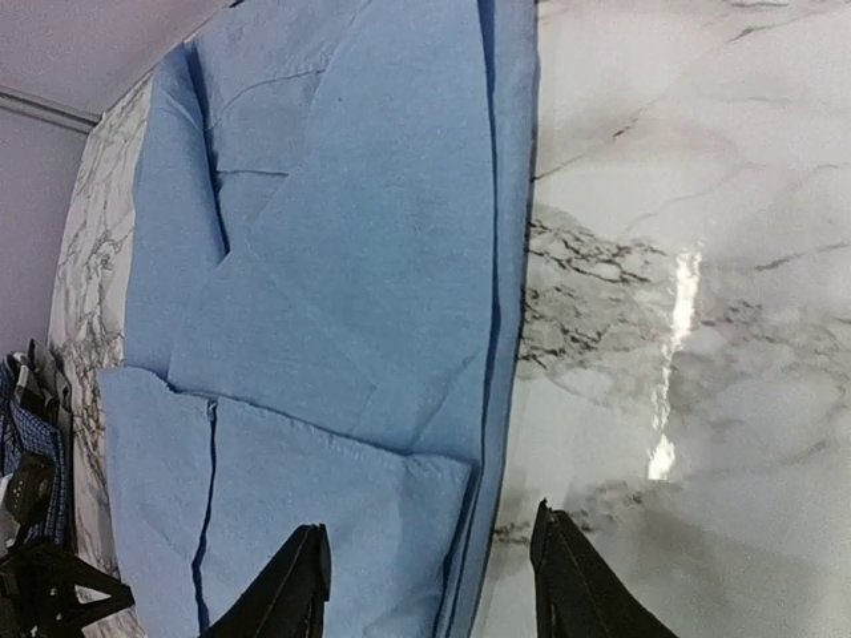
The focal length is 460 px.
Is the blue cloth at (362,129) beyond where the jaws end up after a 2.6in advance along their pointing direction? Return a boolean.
True
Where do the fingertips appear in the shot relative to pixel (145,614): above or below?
In the shot, the fingertips are above pixel (145,614).
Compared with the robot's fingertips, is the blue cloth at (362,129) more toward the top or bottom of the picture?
The blue cloth at (362,129) is nearer the top of the picture than the robot's fingertips.
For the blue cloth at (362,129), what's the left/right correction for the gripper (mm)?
The off-center distance of the blue cloth at (362,129) from the gripper centerline is 19mm left.
